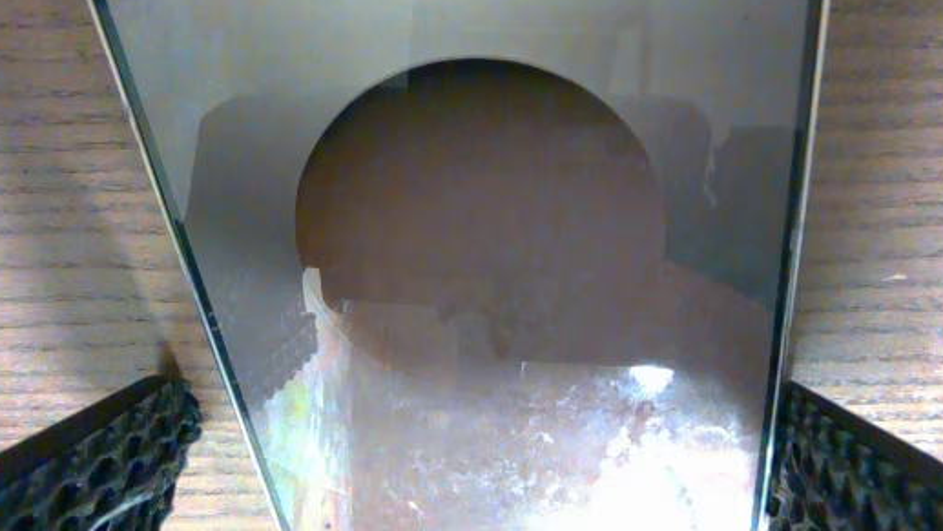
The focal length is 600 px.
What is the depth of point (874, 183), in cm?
7.8
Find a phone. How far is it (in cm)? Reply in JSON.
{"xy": [467, 73], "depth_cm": 7.2}
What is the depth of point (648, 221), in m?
0.079
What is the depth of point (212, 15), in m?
0.071
